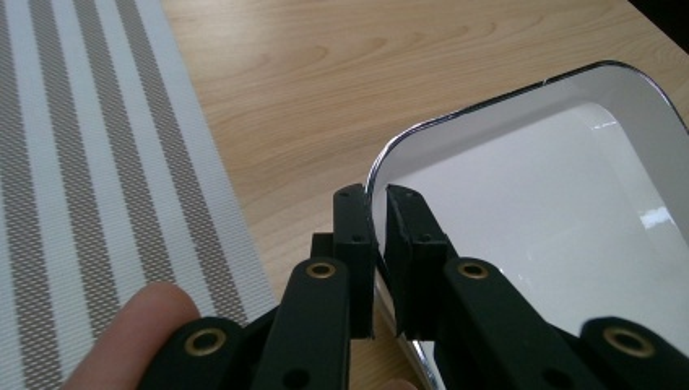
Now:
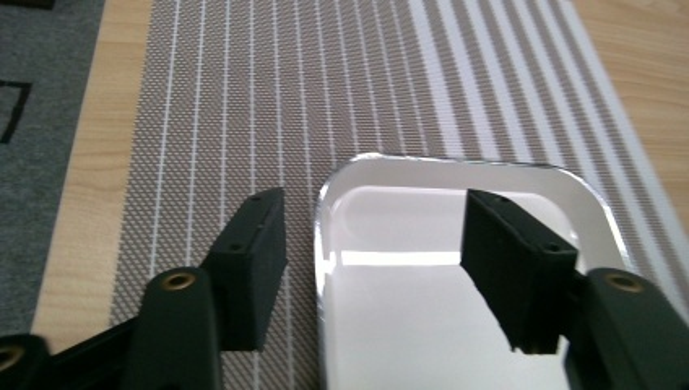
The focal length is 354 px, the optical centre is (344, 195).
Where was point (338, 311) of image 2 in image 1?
out of view
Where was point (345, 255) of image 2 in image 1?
out of view
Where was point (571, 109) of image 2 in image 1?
out of view
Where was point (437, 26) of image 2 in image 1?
out of view
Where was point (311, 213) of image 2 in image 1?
out of view
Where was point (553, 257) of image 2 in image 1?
on the gripper
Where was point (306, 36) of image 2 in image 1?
out of view
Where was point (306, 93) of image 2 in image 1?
out of view
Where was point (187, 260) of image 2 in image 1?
out of view
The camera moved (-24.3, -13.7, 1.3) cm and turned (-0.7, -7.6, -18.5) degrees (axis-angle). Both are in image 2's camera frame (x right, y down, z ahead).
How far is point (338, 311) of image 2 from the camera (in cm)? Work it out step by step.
Same point in image 1: out of view, so can't triangulate
Depth ≈ 14.3 cm
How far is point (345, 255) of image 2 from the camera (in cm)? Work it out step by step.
Same point in image 1: out of view, so can't triangulate
Depth ≈ 15.3 cm
